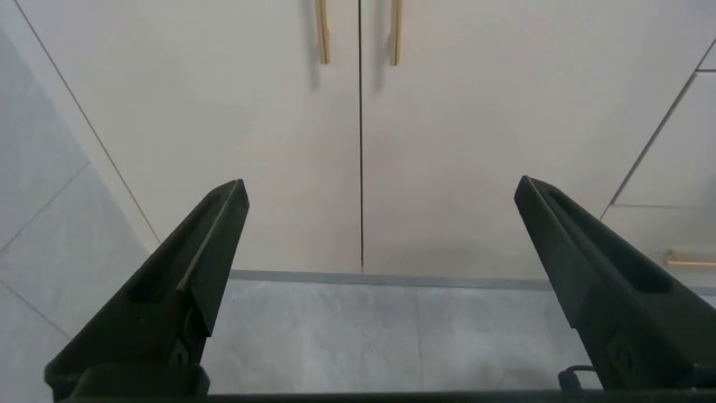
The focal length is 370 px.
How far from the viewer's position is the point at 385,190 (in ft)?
1.844

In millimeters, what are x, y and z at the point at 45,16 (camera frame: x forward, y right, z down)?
(412, -354, -219)

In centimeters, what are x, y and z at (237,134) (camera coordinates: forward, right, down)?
(50.5, -16.3, -10.1)

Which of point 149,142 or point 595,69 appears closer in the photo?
point 595,69

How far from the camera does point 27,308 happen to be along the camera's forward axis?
1.540ft

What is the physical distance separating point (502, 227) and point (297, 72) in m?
0.407

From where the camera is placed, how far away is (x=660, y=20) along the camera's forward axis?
373mm

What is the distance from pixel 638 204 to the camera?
55.2cm

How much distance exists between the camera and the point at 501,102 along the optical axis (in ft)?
1.468

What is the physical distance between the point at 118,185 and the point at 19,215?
0.144 meters

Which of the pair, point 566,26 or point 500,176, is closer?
point 566,26

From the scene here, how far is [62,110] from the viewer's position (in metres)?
0.497

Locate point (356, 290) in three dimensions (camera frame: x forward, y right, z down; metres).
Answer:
(0.809, 0.003, 0.184)

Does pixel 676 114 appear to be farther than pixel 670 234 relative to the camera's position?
No

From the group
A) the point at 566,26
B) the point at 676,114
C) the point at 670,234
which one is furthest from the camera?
the point at 670,234

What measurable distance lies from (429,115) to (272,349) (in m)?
0.537

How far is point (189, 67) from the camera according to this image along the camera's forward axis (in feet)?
1.449

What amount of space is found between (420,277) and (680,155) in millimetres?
482

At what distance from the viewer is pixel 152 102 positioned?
18.81 inches

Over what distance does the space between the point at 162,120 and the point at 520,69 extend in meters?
0.464

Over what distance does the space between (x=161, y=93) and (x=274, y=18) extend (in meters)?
0.187

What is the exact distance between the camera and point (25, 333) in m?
0.469

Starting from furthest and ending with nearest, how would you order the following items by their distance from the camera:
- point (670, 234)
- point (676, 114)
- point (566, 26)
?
point (670, 234) → point (676, 114) → point (566, 26)
